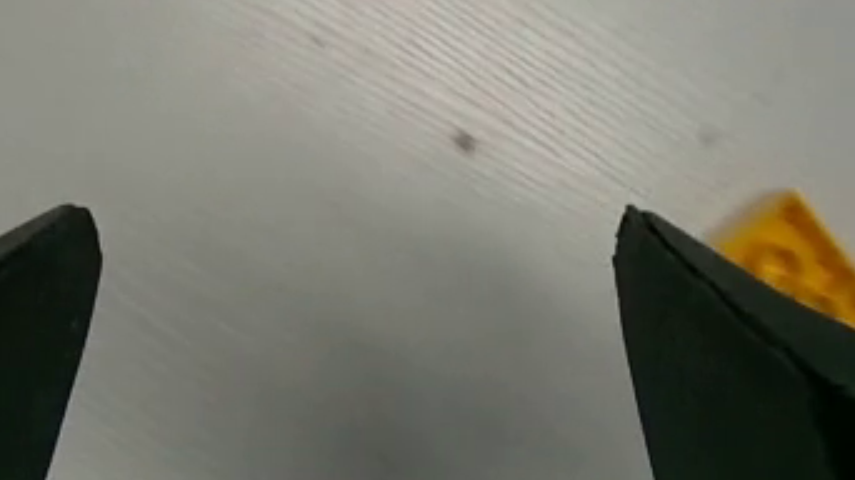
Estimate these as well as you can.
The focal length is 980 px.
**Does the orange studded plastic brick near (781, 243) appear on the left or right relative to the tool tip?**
right

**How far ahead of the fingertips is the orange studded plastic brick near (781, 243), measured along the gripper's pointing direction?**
about 6.6 centimetres

